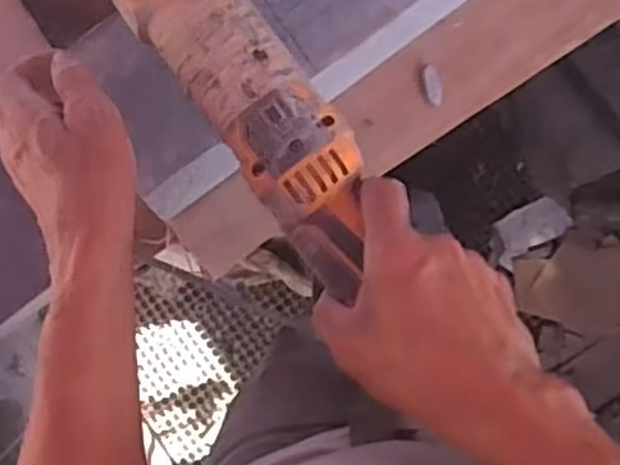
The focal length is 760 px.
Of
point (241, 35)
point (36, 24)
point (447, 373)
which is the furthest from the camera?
point (36, 24)

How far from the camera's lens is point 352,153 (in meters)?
0.431

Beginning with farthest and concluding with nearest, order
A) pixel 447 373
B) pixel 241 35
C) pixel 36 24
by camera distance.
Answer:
pixel 36 24 → pixel 241 35 → pixel 447 373

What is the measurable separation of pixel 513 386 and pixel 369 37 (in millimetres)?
270

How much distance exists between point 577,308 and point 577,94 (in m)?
0.481

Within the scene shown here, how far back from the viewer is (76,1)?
54.3cm

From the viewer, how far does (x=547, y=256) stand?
1.773 meters

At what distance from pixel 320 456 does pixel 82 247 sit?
0.628 ft

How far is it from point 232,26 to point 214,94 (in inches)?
1.59

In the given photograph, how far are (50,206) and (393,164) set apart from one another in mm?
246

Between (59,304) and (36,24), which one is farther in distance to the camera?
(36,24)

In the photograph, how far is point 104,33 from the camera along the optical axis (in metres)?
0.528

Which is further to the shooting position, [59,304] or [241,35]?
[241,35]

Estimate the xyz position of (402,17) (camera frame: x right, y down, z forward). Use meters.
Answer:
(0.064, -0.150, 0.530)

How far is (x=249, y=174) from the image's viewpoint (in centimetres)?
44.0

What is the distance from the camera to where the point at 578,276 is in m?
1.780

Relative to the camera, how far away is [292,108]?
1.387 ft

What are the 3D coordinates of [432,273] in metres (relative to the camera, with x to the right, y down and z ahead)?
(0.060, 0.020, 0.389)

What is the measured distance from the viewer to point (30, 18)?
1.817 ft

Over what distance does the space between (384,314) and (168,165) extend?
0.225 m

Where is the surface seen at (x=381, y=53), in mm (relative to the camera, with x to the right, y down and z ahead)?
(49, -128, 541)

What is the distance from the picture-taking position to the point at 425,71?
0.550m
